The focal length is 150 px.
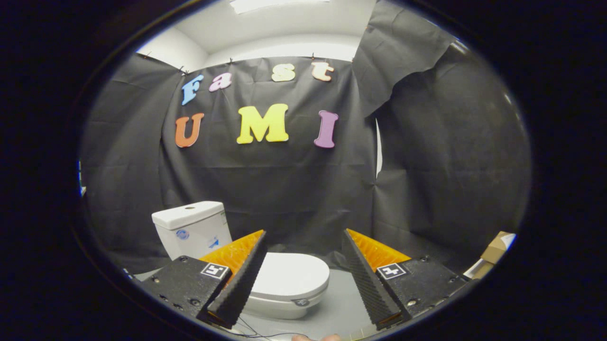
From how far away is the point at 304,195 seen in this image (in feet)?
3.70

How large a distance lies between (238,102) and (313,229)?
4.350ft

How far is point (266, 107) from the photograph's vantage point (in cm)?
102.0

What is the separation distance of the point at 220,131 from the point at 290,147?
0.59 m

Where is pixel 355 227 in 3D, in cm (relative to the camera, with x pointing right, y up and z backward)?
(36.6, -48.2, -106.7)

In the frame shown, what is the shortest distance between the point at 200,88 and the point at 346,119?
54.56 inches

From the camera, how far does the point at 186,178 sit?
1.02 meters

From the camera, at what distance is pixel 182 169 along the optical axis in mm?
1003

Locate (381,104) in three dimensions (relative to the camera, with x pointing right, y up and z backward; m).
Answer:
(0.413, 0.438, -0.702)

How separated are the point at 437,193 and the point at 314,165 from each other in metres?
0.83

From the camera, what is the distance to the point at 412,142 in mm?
548

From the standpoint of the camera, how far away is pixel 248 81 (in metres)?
0.98

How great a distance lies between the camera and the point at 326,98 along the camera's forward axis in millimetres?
1054

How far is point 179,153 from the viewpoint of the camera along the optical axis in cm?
98.8

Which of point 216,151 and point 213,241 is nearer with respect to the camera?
point 213,241

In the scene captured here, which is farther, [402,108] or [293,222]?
[293,222]

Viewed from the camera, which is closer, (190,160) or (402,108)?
(402,108)

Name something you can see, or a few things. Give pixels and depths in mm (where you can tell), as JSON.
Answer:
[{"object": "cardboard box", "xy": [495, 249]}, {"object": "grey floor", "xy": [339, 303]}, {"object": "white tank", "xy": [192, 228], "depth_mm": 400}, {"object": "bowl", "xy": [280, 308]}]
